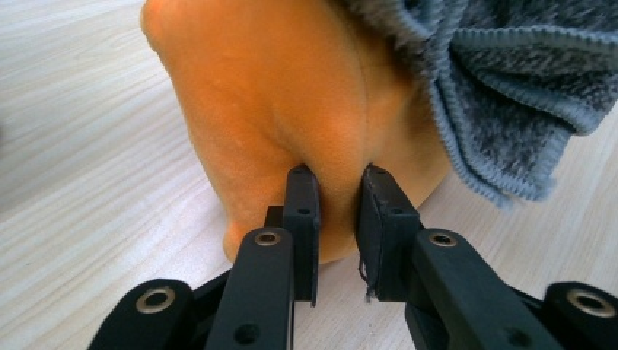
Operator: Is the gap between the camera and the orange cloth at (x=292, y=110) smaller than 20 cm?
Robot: Yes.
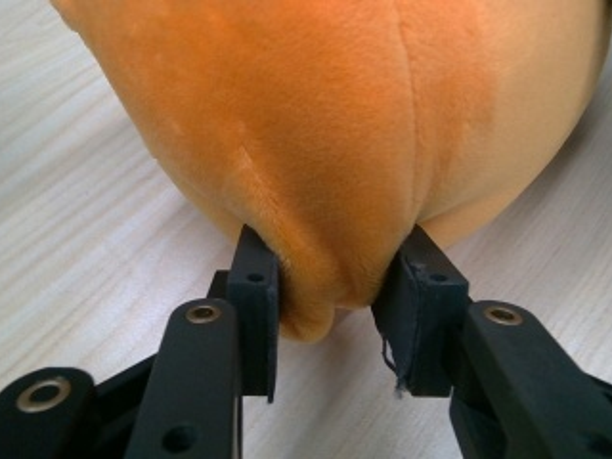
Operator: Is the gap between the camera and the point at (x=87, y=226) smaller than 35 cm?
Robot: Yes.
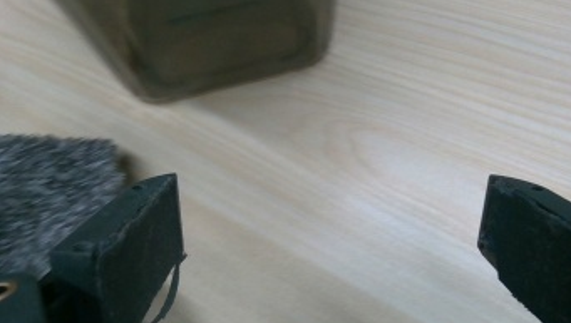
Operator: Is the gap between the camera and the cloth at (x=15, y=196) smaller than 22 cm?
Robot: Yes.
